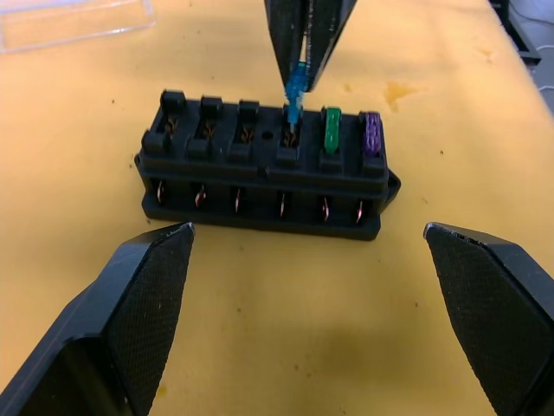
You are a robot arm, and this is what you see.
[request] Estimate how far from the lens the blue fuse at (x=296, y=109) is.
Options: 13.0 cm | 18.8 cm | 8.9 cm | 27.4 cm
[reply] 13.0 cm
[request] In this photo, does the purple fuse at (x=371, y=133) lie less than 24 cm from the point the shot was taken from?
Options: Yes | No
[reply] Yes
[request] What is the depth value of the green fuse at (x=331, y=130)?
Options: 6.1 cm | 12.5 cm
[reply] 12.5 cm
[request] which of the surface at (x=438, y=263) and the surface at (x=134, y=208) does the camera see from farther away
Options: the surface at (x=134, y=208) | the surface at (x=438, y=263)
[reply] the surface at (x=134, y=208)
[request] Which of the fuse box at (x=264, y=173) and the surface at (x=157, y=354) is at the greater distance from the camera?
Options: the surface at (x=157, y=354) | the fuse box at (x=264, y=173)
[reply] the fuse box at (x=264, y=173)
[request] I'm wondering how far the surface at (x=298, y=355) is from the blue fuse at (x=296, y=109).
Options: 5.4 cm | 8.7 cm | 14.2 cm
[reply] 8.7 cm
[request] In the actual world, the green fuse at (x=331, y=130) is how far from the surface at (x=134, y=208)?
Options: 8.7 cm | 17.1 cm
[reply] 8.7 cm
